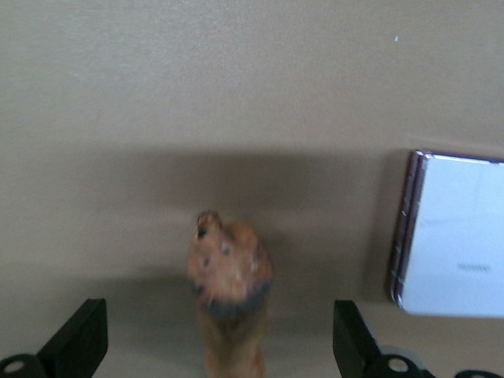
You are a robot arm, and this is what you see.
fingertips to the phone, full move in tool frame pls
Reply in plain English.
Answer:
That's 0.127 m to the right, 0.034 m up and 0.036 m forward.
